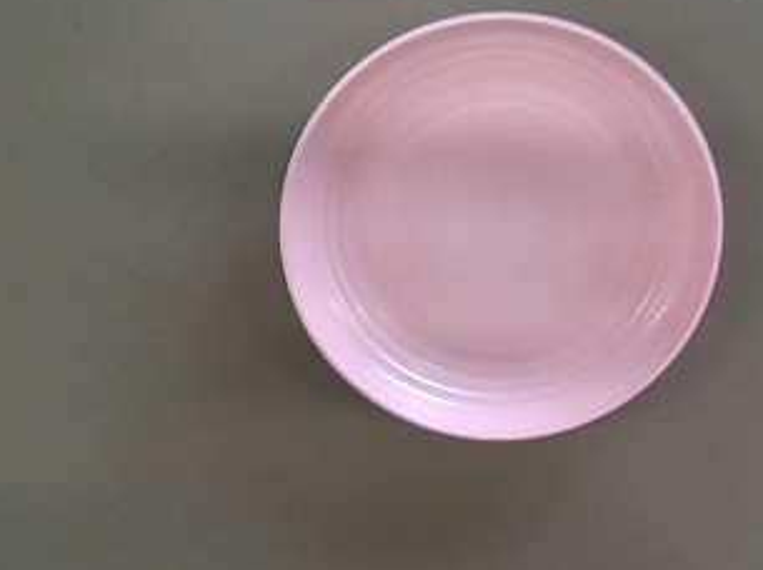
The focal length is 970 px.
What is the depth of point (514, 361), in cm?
47.3
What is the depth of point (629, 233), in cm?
45.3
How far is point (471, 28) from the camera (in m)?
0.410
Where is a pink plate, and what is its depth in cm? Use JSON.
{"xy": [504, 213], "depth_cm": 45.3}
